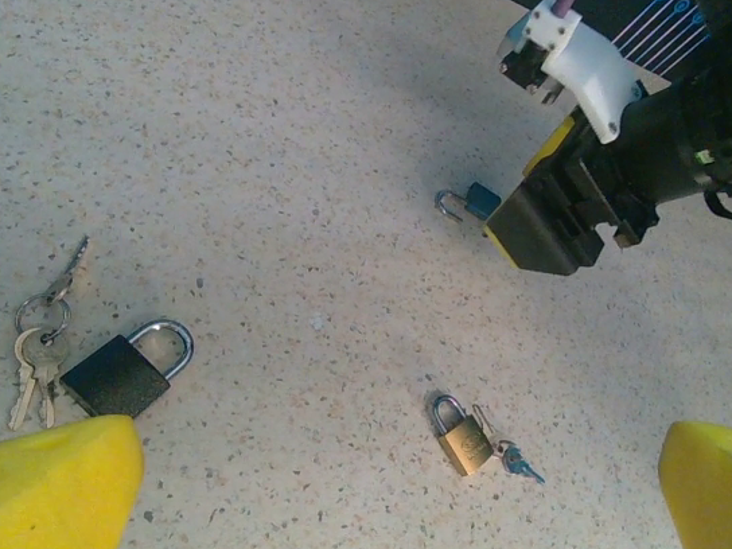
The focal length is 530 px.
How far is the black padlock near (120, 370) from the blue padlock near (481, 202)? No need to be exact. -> 261 mm
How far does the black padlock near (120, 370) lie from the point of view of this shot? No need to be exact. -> 221 mm
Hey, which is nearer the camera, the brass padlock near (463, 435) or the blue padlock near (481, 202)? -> the brass padlock
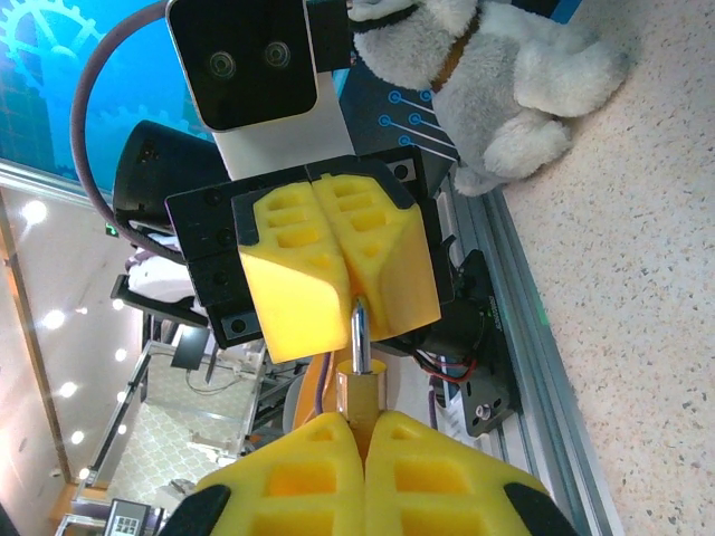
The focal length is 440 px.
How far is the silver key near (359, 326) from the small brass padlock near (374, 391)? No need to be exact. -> 14 mm
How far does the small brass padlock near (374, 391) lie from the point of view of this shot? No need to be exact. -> 88 mm
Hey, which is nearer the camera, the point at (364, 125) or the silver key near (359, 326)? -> the silver key near (359, 326)
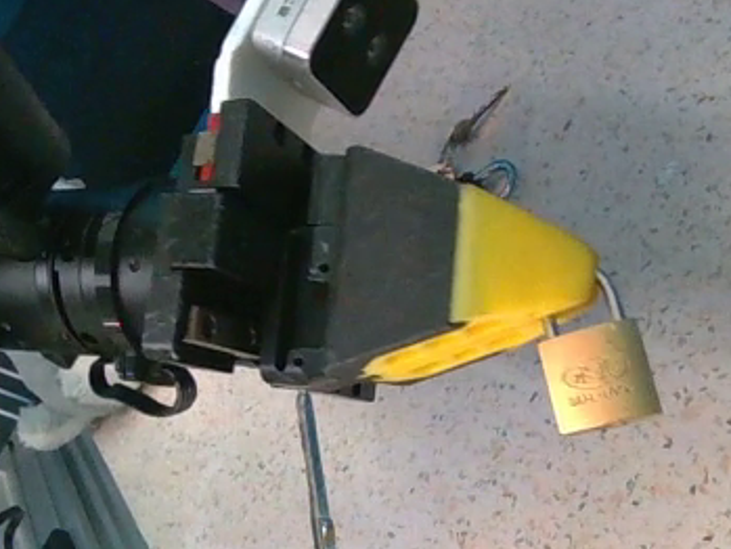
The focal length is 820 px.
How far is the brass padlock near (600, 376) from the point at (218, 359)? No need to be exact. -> 96 mm
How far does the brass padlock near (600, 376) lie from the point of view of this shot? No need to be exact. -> 200 mm
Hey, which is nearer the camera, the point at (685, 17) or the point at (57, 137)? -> the point at (57, 137)
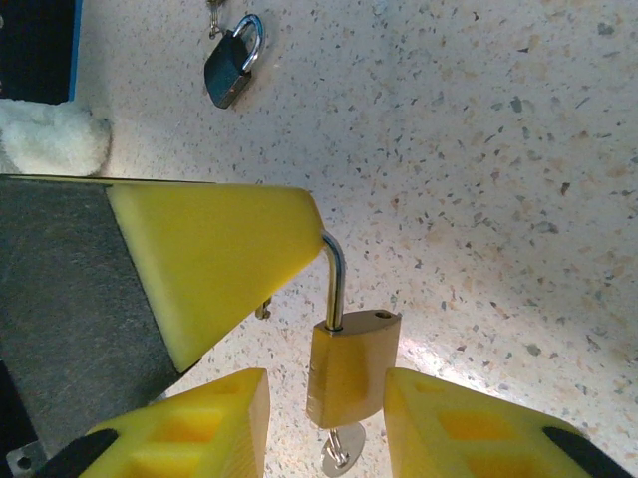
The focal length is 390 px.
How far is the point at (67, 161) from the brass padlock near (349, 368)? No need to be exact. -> 383 mm
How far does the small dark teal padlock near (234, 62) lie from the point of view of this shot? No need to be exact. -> 207 mm
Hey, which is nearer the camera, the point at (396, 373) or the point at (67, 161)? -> the point at (396, 373)
